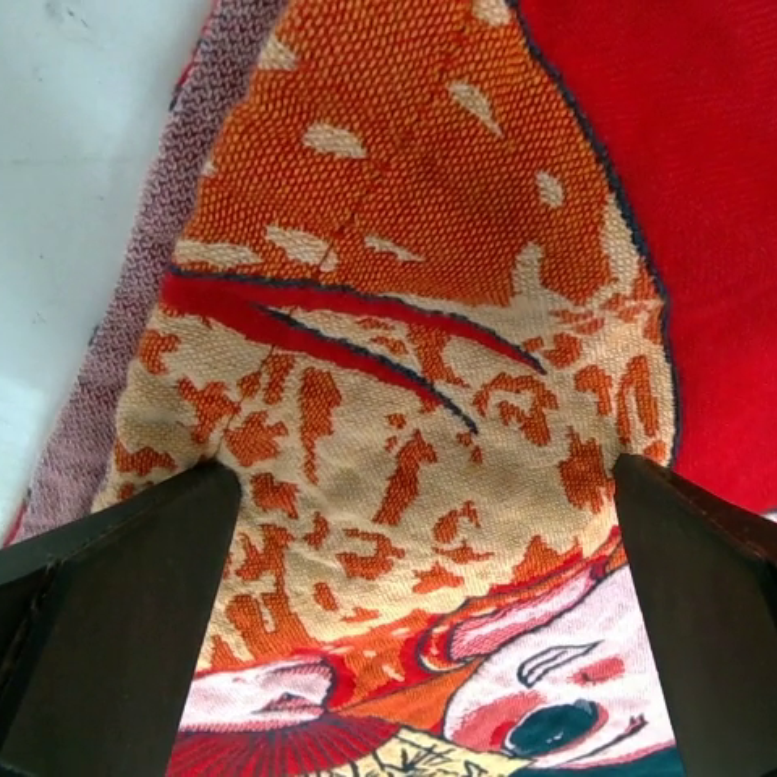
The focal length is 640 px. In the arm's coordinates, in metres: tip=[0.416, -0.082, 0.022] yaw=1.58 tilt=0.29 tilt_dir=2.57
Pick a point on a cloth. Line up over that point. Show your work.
Cloth: at (72, 468)
Going straight down, the gripper lands at: (423, 466)
Gap right in the image ≈ -0.072 m
Gap up in the image ≈ 0.016 m
Image right, in the arm's axes = (cos(yaw), sin(yaw)) = (cos(1.58), sin(1.58)) = (-0.009, 1.000)
Image up, in the arm's axes = (-sin(yaw), cos(yaw)) = (-1.000, -0.009)
Move = gap right × image right + gap up × image up = -0.072 × (-0.009, 1.000) + 0.016 × (-1.000, -0.009) = (-0.015, -0.072) m
New position = tip + move = (0.416, -0.082) + (-0.015, -0.072) = (0.401, -0.154) m
Distance to move = √((-0.015)² + (-0.072)²) = 0.074 m
Already lined up (within 0.02 m)? 0.074 ≥ 0.02, so no
